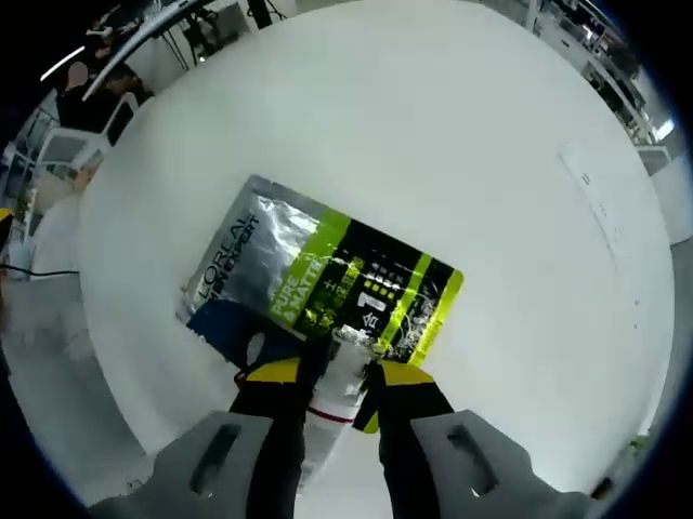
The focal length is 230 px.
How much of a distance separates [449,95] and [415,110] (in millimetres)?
50

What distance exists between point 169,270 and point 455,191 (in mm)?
223

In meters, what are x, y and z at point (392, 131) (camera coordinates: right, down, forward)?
(0.037, -0.097, 0.150)

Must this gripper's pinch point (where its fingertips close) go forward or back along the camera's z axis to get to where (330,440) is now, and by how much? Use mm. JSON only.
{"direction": "back", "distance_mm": 39}

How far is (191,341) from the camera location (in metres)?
0.14

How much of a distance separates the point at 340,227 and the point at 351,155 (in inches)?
2.20

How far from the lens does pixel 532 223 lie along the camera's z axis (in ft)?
0.43

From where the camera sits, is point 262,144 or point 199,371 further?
point 262,144

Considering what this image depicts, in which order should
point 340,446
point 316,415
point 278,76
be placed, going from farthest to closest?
point 278,76 > point 340,446 > point 316,415

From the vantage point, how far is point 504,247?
130 mm

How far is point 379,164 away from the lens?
146 mm

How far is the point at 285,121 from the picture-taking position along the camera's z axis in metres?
0.16

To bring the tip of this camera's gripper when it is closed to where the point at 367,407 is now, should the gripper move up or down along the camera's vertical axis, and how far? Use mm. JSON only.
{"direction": "down", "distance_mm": 33}

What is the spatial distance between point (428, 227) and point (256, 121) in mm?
165

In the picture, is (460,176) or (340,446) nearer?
(340,446)

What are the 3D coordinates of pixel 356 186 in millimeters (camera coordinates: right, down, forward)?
(9, -48, 144)

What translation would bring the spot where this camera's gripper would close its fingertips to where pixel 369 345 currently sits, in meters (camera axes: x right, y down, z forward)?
(0.004, -0.007, -0.004)

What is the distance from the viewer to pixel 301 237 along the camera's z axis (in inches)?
5.37

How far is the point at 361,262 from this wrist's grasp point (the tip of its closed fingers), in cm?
5.5

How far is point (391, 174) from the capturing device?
0.14 metres

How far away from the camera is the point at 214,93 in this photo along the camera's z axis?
0.591ft

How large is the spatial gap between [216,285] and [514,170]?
24.2 cm

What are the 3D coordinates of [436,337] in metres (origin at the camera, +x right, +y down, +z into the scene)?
(0.057, 0.046, 0.124)

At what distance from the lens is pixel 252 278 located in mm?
132

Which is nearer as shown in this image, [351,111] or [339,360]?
[339,360]

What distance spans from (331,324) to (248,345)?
0.05 m

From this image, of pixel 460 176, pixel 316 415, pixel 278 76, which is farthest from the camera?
pixel 278 76
